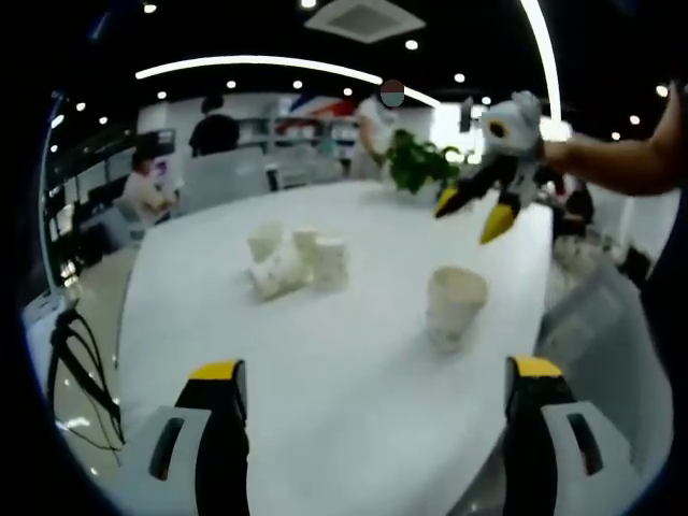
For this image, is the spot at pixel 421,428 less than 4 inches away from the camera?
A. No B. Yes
A. No
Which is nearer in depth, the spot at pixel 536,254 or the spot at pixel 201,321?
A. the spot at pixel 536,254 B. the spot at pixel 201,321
B. the spot at pixel 201,321
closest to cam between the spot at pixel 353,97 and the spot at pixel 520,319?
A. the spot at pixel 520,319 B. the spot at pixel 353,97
A. the spot at pixel 520,319
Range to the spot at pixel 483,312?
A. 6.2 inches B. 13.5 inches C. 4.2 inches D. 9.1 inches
B. 13.5 inches
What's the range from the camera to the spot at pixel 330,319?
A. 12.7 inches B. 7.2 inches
A. 12.7 inches
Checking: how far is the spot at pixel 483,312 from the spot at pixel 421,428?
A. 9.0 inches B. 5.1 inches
A. 9.0 inches
